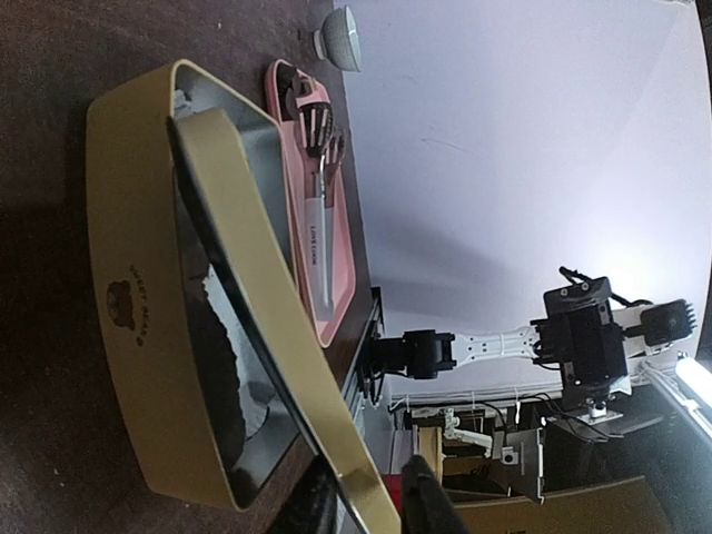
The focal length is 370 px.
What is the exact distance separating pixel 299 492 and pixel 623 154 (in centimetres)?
95.8

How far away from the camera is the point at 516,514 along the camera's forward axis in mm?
2434

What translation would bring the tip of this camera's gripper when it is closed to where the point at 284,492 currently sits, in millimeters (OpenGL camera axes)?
(-71, -129, -186)

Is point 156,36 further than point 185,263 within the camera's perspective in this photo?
Yes

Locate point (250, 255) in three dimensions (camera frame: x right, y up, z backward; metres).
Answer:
(-0.023, 0.004, -0.071)

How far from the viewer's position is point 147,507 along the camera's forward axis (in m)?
0.132

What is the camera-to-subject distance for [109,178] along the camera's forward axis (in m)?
0.120

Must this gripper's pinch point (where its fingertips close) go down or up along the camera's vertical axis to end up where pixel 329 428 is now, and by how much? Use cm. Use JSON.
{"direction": "up", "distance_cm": 1.9}

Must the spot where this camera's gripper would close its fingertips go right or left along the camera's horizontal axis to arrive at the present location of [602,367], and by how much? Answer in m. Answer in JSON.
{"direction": "right", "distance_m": 0.221}

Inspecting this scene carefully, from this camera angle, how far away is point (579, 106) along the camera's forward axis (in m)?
0.700

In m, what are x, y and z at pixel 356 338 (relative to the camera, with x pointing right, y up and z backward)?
(-0.016, -0.102, -0.626)

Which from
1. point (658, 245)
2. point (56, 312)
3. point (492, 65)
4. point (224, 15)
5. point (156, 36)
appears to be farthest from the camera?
point (658, 245)

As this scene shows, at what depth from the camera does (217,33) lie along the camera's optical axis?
0.224 meters

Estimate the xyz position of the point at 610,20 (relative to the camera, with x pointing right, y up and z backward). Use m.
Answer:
(0.585, 0.617, -0.619)

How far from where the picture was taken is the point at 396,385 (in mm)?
929

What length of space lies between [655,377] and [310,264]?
913 mm

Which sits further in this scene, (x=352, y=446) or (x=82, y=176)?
(x=82, y=176)

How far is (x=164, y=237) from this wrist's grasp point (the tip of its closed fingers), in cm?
10.1

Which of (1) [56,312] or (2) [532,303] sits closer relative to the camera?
(1) [56,312]

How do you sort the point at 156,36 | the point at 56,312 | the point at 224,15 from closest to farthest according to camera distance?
the point at 56,312, the point at 156,36, the point at 224,15

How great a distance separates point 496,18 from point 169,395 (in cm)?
90.8

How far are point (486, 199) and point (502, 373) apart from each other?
42.9 cm

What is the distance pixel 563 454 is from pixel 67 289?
4.519m

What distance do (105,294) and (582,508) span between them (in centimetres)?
347.0

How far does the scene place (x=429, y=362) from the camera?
0.637 metres

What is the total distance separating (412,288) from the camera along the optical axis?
2.864 feet

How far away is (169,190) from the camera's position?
0.115 m
